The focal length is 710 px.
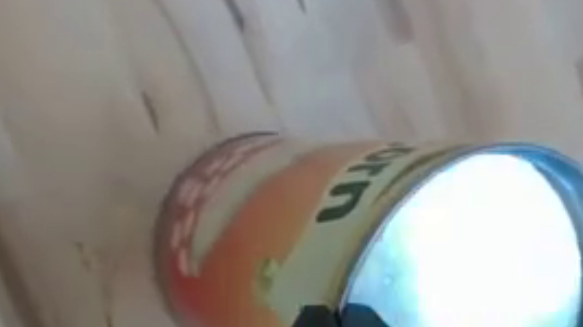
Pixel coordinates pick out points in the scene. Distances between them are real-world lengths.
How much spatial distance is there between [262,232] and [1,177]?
123 mm

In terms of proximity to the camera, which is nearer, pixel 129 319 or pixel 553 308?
pixel 553 308

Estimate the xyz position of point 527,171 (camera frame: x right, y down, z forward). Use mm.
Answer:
(41, 2, 126)

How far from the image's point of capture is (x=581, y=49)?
0.778ft

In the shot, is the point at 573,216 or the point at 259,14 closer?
the point at 573,216

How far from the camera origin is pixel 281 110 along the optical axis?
22.8cm

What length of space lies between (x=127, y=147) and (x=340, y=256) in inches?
5.18

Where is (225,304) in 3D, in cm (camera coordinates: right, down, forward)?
(-1.3, 2.8, 13.8)

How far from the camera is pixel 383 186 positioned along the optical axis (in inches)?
4.46

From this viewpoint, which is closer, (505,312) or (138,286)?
(505,312)

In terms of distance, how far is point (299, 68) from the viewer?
0.228 meters

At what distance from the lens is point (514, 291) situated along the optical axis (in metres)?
0.128

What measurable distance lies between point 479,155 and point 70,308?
153 millimetres

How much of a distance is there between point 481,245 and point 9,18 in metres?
0.163

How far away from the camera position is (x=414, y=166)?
0.380 feet

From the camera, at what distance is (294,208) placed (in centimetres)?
12.8

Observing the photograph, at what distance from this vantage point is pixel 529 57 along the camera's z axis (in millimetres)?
235

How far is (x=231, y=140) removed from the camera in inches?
8.50

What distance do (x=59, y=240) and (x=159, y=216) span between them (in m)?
0.034

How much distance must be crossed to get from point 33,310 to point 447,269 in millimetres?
151

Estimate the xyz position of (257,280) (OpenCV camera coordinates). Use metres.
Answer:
(-0.006, 0.021, 0.126)
